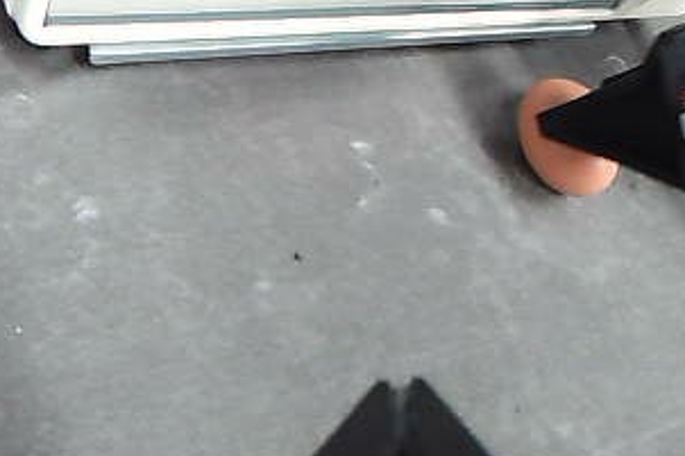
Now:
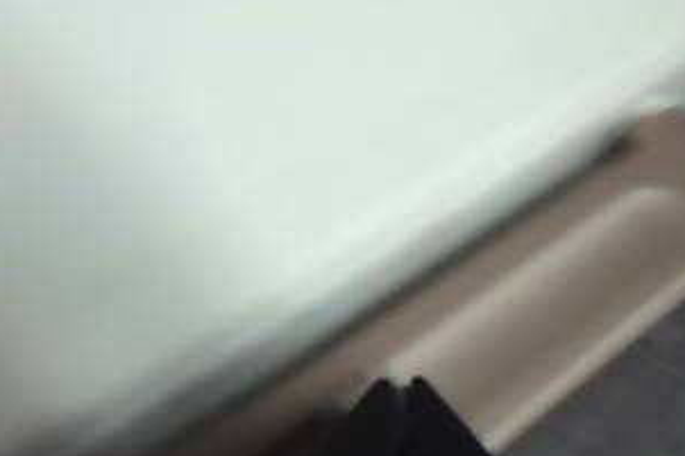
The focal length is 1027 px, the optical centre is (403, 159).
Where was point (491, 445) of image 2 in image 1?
on the gripper
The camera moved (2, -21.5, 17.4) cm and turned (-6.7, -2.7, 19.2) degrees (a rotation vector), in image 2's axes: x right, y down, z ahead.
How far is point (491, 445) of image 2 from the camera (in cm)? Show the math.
Match in image 1: it moves with the camera, so can't triangulate
Estimated depth ≈ 13.1 cm
